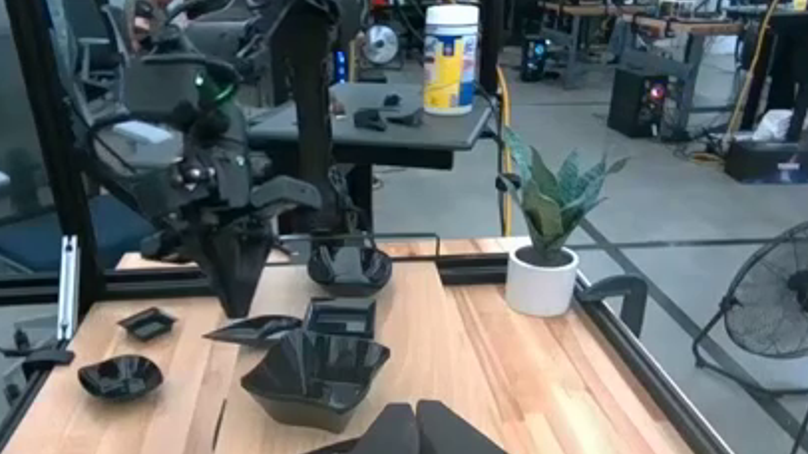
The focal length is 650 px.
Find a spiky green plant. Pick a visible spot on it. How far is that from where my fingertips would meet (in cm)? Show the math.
Where the fingertips would meet: pixel (416, 429), depth: about 10.9 cm
Spiky green plant: pixel (556, 198), depth: about 82.7 cm
Forward = object depth - fingertip depth = 82.7 - 10.9 = 71.8 cm
Right of the fingertips: about 25.0 cm
Down from the fingertips: about -17.4 cm
Straight-line distance = sqrt(forward^2 + right^2 + down^2) = sqrt(71.8^2 + 25.0^2 + (-17.4)^2) = 78.0 cm
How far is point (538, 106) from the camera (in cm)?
574.6
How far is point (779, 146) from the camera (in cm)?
402.1
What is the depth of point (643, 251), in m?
3.158
